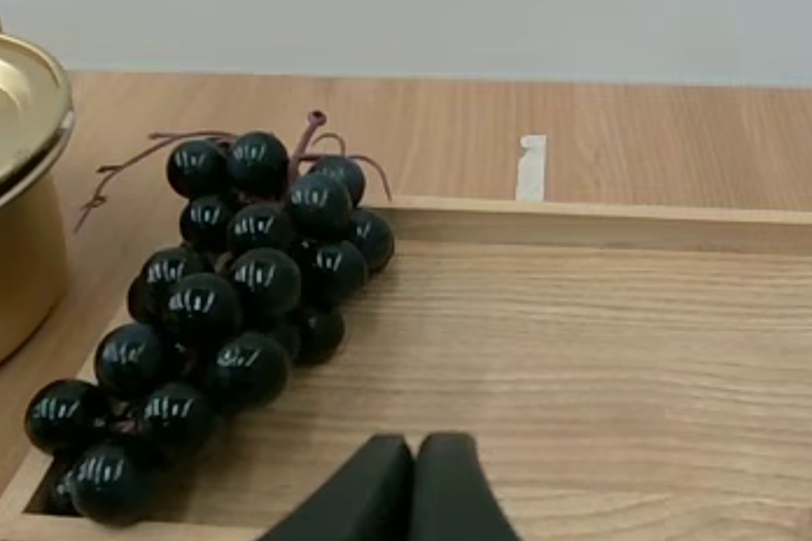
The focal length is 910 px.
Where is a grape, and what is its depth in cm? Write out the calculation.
Location: (225, 304)
Edge pixels: (175, 337), (228, 284)
Size in the image = √((228 - 175)² + (337 - 284)²) = 75 px
Actual size ≈ 1.9 cm
Depth = focal length · actual size / size in the image = 910 · 1.9 / 75 = 23.1 cm
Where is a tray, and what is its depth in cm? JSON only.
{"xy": [703, 388], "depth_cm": 28.7}
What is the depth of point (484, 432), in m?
0.27
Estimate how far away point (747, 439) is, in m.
0.27
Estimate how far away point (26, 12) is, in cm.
46.6
